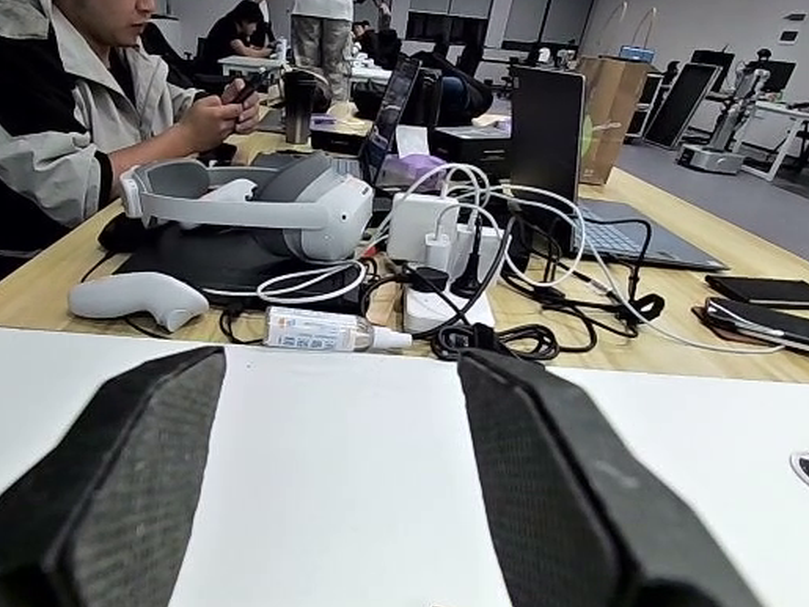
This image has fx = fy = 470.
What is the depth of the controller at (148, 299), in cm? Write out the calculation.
True size: about 12.7 cm
Endpoints: (76, 287), (208, 309)
Size in pixels = sqrt((208 - 76)^2 + (309 - 287)^2) = 134 px
Depth = focal length * true size / size in pixels = 470 * 12.7 / 134 = 44.5 cm
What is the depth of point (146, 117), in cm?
94.0
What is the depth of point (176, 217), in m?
0.515
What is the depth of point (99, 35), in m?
0.829
